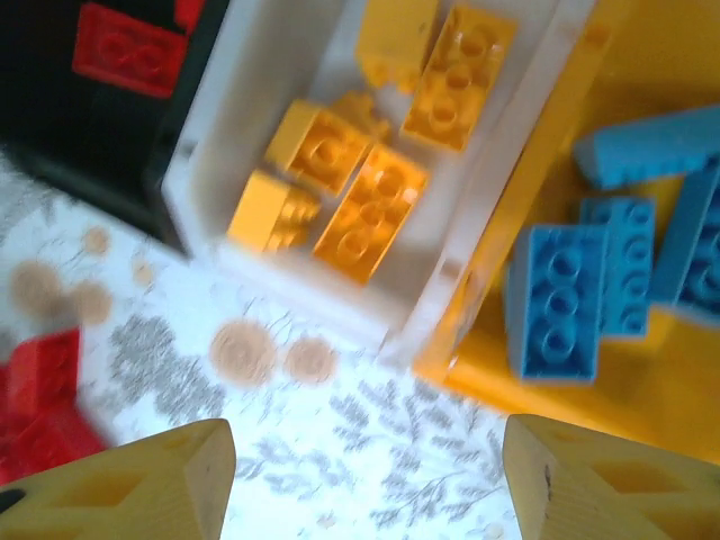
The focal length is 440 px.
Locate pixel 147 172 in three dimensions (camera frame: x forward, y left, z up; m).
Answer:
(0.175, 0.087, 0.039)

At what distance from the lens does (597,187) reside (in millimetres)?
194

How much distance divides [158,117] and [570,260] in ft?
0.760

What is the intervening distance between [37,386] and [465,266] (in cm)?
25.5

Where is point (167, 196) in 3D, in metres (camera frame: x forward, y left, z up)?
(0.178, 0.080, 0.030)

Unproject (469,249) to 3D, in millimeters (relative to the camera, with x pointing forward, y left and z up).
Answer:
(154, -37, 7)

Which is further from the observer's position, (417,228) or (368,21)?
(417,228)

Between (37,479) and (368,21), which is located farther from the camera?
(368,21)

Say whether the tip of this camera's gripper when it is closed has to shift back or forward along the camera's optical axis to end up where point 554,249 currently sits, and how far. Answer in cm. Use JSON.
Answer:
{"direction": "forward", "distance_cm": 8.8}

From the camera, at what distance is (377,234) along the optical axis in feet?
0.707

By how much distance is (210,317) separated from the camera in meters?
0.262

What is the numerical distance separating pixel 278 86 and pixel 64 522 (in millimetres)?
187

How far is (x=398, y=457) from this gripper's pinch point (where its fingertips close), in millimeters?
172

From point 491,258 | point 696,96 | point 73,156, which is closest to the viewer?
point 491,258

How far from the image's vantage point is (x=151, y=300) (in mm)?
268

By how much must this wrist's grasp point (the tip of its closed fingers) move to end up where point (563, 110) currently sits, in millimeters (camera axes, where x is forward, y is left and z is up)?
(52, -65, 88)

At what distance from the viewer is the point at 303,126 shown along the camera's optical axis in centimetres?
19.5

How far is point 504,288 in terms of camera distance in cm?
22.1

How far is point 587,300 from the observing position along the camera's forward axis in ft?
0.597

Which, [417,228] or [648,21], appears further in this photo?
[417,228]

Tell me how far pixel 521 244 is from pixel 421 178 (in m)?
0.056

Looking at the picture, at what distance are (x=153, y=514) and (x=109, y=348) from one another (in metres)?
0.252

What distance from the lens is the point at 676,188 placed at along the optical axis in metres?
0.203

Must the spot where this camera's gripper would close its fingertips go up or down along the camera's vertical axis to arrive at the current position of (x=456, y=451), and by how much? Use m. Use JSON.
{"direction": "down", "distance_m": 0.065}

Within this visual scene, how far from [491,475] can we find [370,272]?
13.2cm

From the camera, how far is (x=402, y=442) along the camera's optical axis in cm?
24.7

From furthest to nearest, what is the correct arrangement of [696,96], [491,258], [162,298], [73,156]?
[162,298] → [73,156] → [696,96] → [491,258]
